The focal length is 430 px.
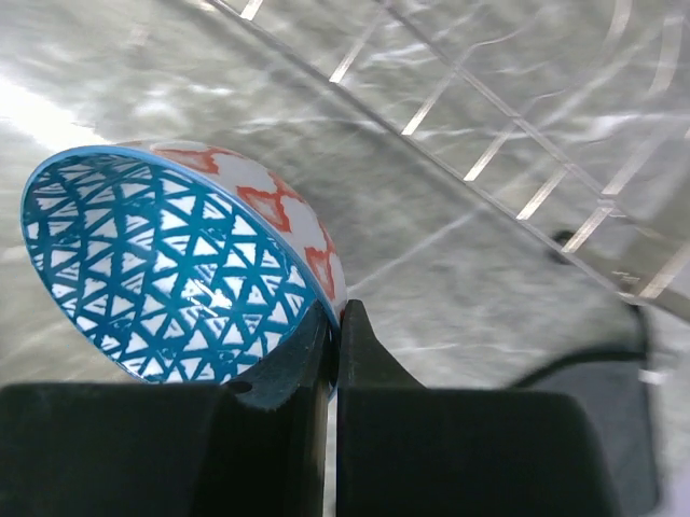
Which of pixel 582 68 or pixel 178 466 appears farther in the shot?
pixel 582 68

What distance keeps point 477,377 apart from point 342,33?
9.77 inches

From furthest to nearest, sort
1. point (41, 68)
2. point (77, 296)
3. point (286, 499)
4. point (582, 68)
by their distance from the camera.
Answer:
point (582, 68)
point (41, 68)
point (77, 296)
point (286, 499)

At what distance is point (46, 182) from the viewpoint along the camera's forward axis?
13.1cm

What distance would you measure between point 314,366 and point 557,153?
0.765 feet

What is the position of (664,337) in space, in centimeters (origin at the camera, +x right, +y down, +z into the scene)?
(25.8, 6.8, 34.8)

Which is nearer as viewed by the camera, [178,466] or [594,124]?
[178,466]

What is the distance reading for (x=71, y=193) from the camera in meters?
0.143

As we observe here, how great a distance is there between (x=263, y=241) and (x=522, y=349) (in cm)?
23.0

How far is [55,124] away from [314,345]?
179 mm

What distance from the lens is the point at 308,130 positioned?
220mm

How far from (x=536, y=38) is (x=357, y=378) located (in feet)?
0.743

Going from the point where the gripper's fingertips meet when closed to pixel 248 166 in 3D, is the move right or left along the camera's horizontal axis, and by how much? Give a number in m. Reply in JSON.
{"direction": "left", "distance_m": 0.027}

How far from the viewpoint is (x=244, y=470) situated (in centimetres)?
4.2

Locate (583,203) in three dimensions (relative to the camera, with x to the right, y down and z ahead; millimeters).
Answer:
(151, -35, 277)

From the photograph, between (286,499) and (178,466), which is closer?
(178,466)

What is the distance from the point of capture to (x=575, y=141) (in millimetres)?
257

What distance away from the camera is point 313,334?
0.348 feet

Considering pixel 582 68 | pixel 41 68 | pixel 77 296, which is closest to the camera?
pixel 77 296

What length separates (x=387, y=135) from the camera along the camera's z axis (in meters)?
0.230

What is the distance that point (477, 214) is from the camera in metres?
0.262

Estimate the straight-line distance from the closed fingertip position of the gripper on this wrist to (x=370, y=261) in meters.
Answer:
0.110

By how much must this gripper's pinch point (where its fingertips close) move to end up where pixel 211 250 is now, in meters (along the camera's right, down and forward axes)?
(-0.054, -0.021, 0.028)

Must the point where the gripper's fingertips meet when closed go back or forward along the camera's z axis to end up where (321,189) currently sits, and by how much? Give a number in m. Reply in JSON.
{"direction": "forward", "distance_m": 0.084}

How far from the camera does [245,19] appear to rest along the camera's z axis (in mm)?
194

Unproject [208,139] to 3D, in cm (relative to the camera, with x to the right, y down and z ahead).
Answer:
(-7.2, -5.8, 21.1)
